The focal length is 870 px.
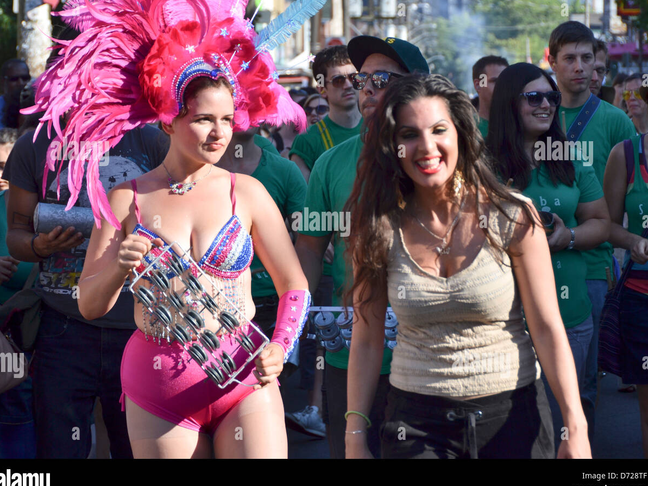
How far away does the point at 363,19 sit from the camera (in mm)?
56023

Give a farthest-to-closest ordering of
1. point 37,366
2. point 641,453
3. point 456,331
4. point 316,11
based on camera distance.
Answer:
point 641,453, point 37,366, point 316,11, point 456,331

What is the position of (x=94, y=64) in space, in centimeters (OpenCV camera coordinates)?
(-79, -61, 300)

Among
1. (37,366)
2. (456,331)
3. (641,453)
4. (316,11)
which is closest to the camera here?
(456,331)

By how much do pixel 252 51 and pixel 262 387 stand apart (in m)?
1.19

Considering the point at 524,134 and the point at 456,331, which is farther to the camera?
the point at 524,134

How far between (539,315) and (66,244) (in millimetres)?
2017

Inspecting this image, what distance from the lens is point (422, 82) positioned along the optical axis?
2.87 m

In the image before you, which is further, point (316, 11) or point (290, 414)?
point (290, 414)

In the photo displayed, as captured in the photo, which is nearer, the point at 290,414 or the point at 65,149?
the point at 65,149

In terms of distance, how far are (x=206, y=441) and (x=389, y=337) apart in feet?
2.93

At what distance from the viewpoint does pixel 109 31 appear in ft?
9.86

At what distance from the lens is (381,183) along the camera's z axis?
9.67 feet

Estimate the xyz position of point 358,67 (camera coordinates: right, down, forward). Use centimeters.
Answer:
(16, -81, 403)

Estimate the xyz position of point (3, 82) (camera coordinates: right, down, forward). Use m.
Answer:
(-3.17, -1.58, 8.65)

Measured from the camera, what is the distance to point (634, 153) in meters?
4.72

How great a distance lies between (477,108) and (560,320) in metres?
4.57

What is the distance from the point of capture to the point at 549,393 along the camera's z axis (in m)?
4.09

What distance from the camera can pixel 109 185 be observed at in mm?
3801

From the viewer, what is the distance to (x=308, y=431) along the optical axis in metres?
6.13

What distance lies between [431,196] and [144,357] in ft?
3.59

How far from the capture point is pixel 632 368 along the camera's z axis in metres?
4.52

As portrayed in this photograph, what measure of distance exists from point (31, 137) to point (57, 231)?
1.78 feet
